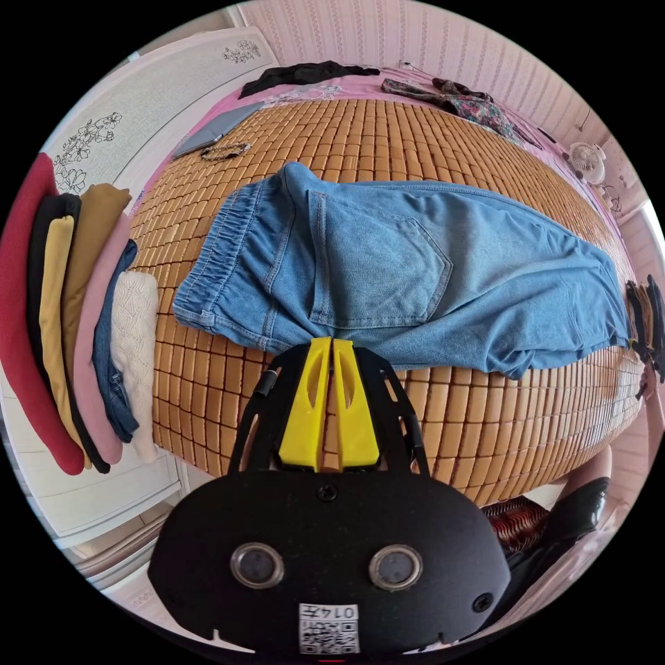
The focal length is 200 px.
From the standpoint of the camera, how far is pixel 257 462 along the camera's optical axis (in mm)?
57

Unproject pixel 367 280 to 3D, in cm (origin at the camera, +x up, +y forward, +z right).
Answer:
(5.2, 16.7, 3.0)

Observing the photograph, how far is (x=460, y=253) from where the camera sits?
16.6 centimetres

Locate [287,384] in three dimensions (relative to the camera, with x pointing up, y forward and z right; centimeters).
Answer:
(-2.1, 8.8, -2.2)

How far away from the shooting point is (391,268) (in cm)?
16.8

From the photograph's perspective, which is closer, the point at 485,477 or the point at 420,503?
the point at 420,503

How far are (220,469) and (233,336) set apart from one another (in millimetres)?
159

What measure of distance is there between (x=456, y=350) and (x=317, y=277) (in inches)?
5.55

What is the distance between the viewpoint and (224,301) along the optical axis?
17.0 cm

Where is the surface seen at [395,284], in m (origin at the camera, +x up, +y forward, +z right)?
(0.050, 0.168, 0.056)

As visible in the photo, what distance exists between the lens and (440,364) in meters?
0.160

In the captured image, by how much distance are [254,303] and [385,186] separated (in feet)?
0.692

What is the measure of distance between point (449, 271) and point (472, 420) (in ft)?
0.498

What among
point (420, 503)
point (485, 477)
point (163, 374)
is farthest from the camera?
point (163, 374)

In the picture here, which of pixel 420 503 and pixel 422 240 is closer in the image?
pixel 420 503

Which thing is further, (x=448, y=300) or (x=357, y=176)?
(x=357, y=176)

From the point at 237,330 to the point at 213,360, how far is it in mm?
56

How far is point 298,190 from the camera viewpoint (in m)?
0.172

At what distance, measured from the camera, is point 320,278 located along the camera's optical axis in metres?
0.170

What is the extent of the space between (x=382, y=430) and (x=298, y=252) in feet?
0.541

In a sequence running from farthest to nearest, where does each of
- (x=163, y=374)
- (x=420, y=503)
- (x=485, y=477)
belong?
(x=163, y=374), (x=485, y=477), (x=420, y=503)

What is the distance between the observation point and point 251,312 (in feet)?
0.565

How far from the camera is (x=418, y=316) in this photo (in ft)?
0.546
